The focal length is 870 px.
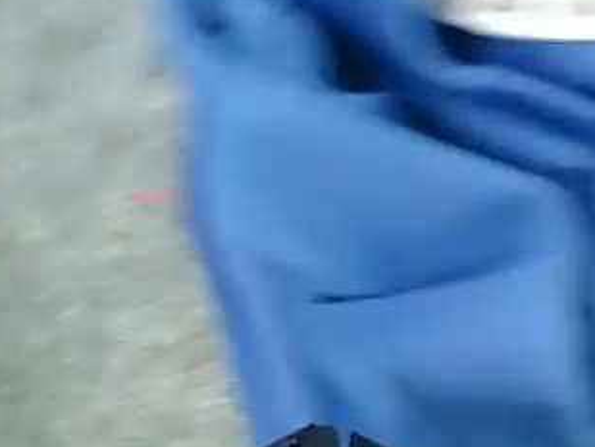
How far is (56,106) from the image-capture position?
16.2 centimetres

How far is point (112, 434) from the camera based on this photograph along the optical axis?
18.1cm

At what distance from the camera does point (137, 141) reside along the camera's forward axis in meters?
0.163

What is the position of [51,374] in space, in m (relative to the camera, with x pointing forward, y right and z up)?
(0.177, -0.049, -0.030)

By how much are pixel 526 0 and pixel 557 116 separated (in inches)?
0.69

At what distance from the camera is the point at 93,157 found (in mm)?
164

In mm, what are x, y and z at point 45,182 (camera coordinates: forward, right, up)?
(166, -45, 7)

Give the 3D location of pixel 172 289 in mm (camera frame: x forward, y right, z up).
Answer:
(171, -24, -13)

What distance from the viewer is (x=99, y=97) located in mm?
161

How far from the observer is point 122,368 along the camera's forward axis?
0.176m

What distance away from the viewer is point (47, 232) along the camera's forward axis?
16.9cm

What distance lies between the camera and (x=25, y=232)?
16.9cm

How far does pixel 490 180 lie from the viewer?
12.9cm
